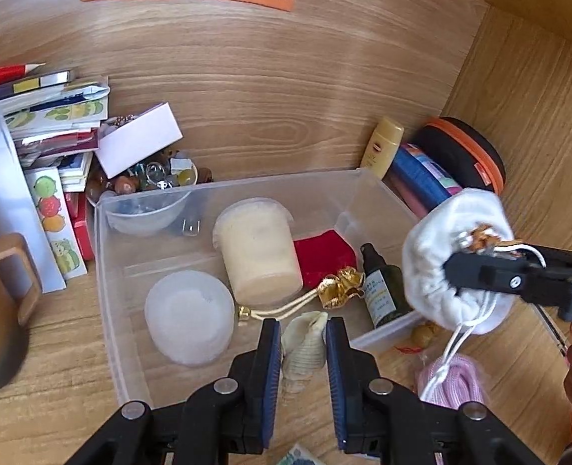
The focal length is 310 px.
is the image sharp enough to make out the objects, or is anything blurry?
Most of the scene is sharp and evenly lit, though the dark gripper part at the right edge looks a bit blurred.
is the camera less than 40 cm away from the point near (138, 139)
Yes
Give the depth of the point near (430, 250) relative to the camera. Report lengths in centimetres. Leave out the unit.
14.6
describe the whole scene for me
A clear rectangular bin sits on a wooden surface against a wood-grain wall, holding a white round item, a cream cylindrical item, something red, a gold-coloured piece with a cord and a small dark bottle. Dark gripper jaws come in from the bottom around a small whitish object, and another dark gripper at the right is by a white, plastic-looking item. Stacked books or cards, a brown mug and assorted small items surround the bin.
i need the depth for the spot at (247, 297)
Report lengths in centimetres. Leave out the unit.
21.5
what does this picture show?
Dark robot grippers working around a clear bin of mixed items on a cluttered wooden surface.
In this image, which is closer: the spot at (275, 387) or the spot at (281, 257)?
spot at (275, 387)
